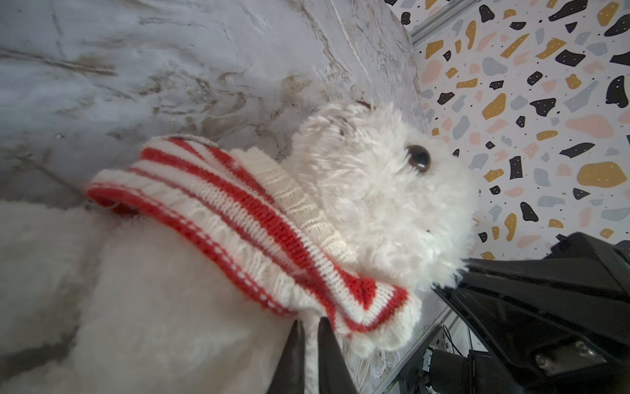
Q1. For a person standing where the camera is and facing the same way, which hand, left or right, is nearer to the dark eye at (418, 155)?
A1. right

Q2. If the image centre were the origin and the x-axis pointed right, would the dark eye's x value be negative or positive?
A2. positive

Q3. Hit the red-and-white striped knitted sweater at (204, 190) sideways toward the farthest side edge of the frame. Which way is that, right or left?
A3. right

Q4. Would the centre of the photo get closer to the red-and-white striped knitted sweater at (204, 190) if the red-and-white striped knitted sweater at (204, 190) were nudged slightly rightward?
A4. yes

